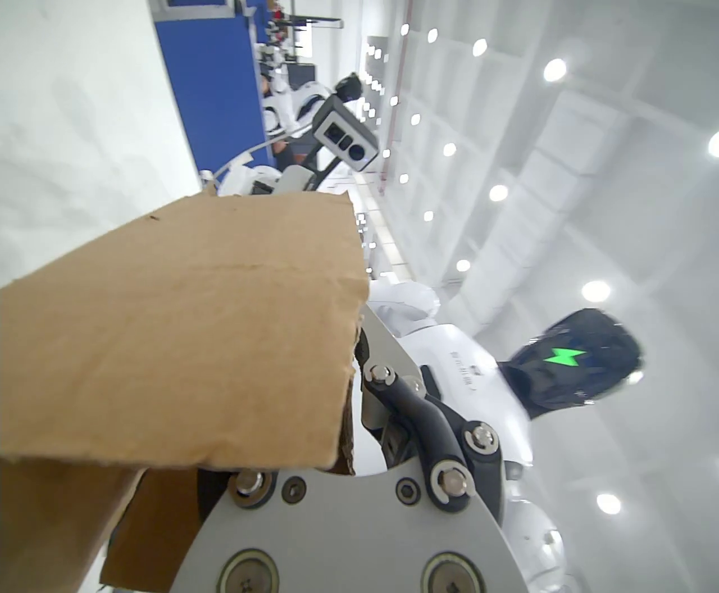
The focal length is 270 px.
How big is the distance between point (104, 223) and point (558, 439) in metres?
5.52

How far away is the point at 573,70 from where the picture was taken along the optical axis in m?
3.67

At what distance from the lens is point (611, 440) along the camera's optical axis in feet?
10.80

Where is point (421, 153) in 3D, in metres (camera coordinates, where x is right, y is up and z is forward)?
(1.811, 3.797, 6.723)

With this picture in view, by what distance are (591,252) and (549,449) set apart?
123.53 inches

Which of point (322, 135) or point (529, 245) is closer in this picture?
point (322, 135)

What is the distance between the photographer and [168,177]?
45.8 cm

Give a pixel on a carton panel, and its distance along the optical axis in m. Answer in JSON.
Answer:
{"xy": [181, 337], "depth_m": 0.065}

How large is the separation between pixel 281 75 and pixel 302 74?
9.722ft

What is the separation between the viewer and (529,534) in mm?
346

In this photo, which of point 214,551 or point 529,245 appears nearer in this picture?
point 214,551

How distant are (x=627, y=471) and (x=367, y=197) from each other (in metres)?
7.81

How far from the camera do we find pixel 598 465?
3.43 metres

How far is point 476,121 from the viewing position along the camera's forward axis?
17.283 feet

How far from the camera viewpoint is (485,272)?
532.6 cm

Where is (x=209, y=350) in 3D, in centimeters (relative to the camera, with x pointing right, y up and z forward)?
(-3.4, -1.1, 6.4)

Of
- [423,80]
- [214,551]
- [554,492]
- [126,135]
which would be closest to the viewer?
[214,551]

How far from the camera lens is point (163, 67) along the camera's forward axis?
44.4 cm
